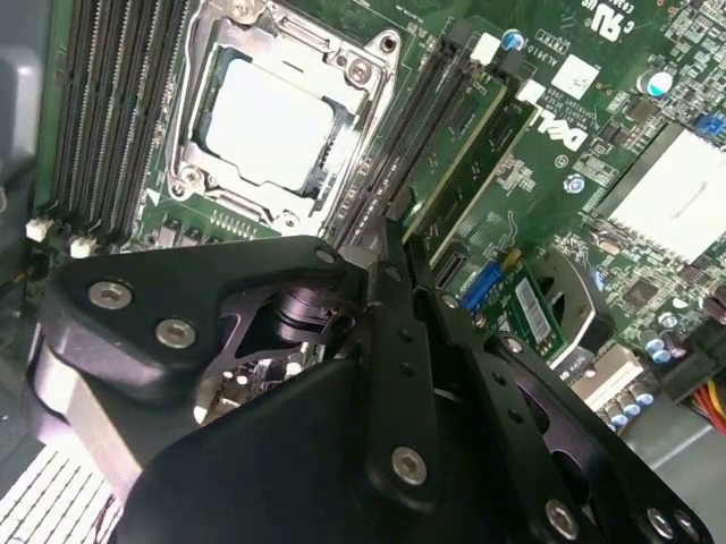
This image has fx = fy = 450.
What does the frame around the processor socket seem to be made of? Shiny silver metal
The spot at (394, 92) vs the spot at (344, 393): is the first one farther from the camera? yes
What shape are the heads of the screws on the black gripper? The screw heads are round.
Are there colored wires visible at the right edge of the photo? Yes, some colored wires are visible at the right edge.
